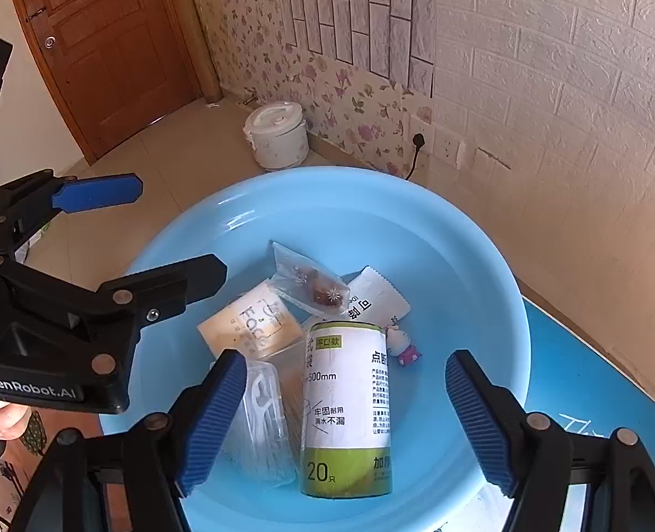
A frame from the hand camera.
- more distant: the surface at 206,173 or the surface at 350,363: The surface at 206,173.
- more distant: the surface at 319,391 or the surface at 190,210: The surface at 190,210.
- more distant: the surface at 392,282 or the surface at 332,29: The surface at 332,29.
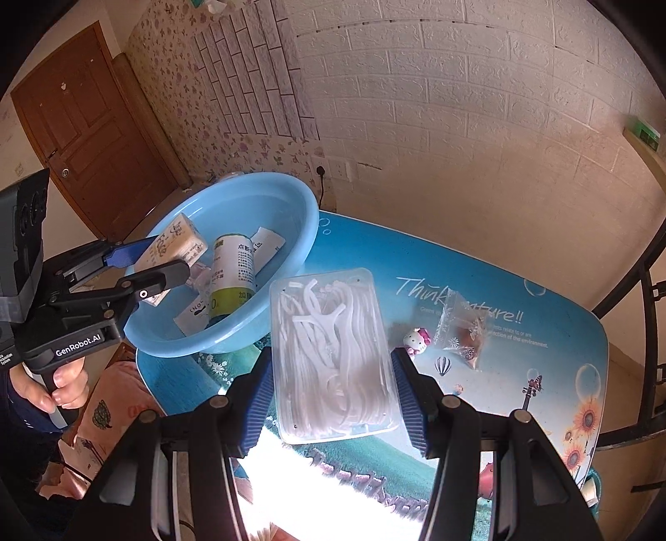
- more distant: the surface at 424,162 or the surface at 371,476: The surface at 424,162.
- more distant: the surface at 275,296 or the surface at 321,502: The surface at 321,502.
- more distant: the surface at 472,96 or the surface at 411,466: The surface at 472,96.
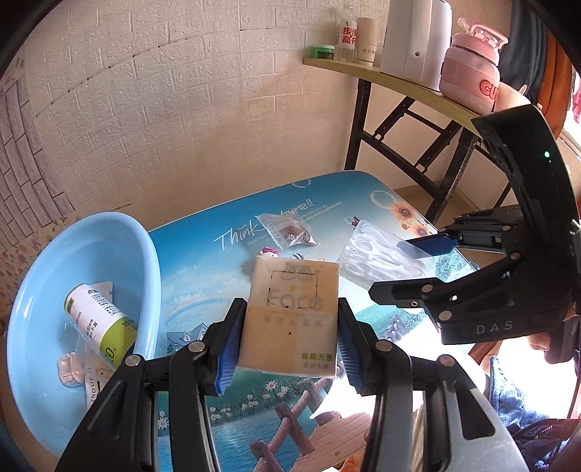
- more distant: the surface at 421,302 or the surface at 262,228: The surface at 262,228.
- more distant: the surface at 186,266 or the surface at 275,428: The surface at 186,266.
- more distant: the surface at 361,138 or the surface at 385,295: The surface at 361,138.
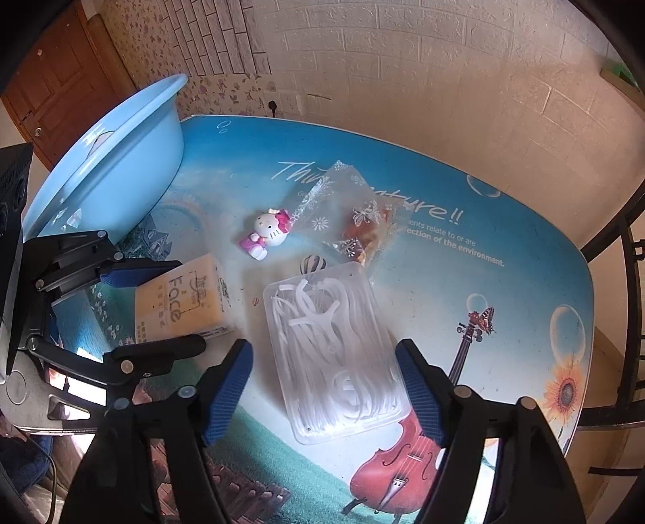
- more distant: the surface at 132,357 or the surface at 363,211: The surface at 363,211.
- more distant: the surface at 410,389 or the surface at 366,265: The surface at 366,265.
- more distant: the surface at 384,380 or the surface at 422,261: The surface at 422,261.
